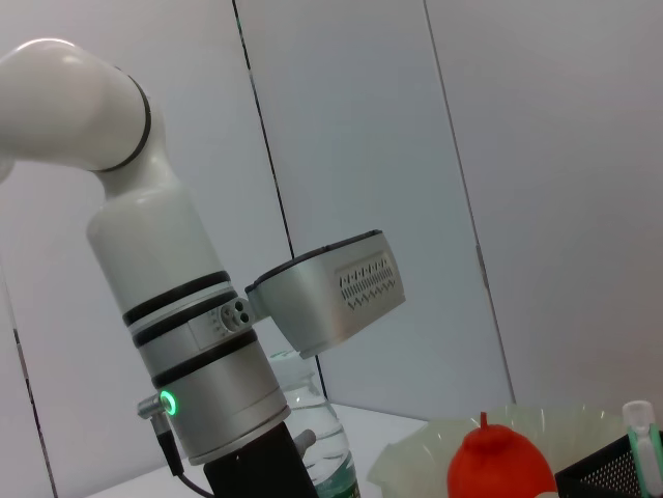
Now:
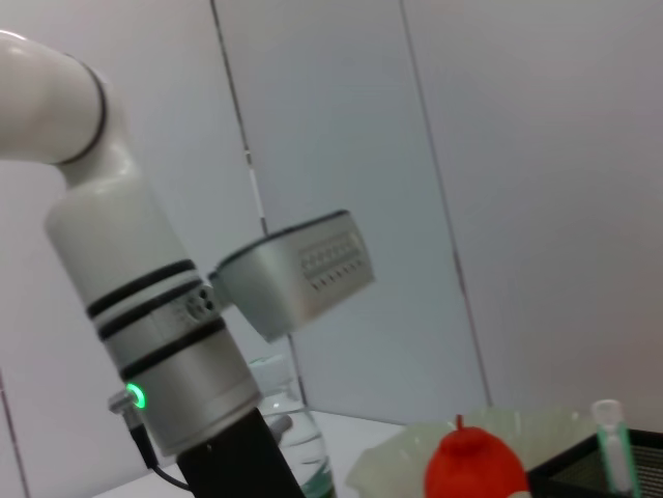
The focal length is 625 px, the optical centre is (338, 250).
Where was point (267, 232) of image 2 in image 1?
[289, 226]
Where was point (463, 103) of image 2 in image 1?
[489, 94]
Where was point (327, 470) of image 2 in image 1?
[350, 465]
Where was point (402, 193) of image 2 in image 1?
[425, 186]
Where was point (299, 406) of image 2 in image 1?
[321, 400]
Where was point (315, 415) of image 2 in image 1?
[336, 408]
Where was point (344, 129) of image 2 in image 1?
[367, 121]
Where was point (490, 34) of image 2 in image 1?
[518, 24]
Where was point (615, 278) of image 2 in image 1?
[646, 274]
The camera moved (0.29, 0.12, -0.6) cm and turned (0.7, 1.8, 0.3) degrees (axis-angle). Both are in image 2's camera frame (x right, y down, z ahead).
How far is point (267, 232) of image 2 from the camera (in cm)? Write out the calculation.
In image 1: (289, 226)
Lens distortion: small
With the camera's turn undone = (289, 226) rotated by (-0.7, -1.8, -0.3) degrees = (269, 234)
Disparity in x = 269 - 267 = 2 px, too small to triangulate
Depth ~ 100.8 cm
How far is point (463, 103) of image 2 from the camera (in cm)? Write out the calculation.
In image 1: (489, 94)
Lens distortion: small
With the camera's turn undone = (489, 94) rotated by (-0.7, -1.8, -0.3) degrees = (467, 102)
Disparity in x = 467 - 463 = 4 px, too small to triangulate
Depth ~ 62.7 cm
